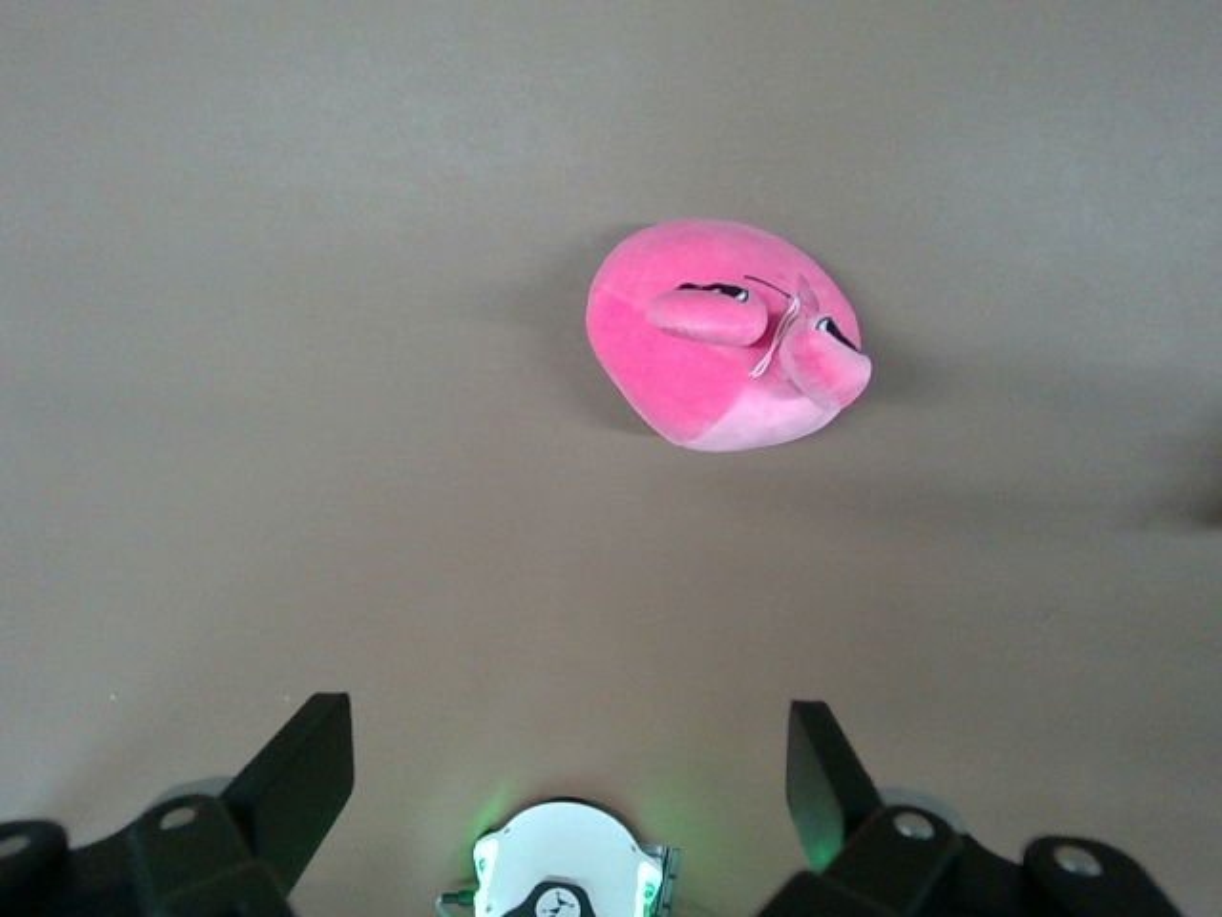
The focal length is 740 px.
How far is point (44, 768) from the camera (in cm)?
75.0
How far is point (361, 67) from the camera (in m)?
0.521
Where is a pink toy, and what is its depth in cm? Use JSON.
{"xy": [718, 325], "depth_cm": 37.8}
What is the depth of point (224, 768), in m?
0.731
